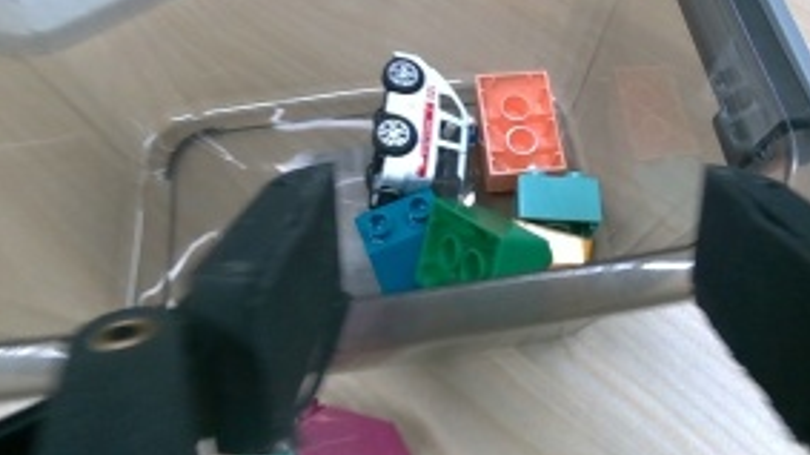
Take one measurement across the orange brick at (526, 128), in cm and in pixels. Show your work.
True size ≈ 3.2 cm
Edges: (482, 133), (557, 126)
Apparent size = √((557 - 482)² + (133 - 126)²) = 75 px
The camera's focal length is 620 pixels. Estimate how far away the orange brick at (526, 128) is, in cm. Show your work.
Distance from the camera = focal length × true size / apparent size = 620 × 3.2 / 75 = 26.5 cm
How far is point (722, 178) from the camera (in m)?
0.09
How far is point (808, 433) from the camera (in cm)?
7.1
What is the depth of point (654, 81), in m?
0.21
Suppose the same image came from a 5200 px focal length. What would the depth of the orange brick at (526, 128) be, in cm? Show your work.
Distance from the camera = focal length × true size / apparent size = 5200 × 3.2 / 75 = 221.9 cm
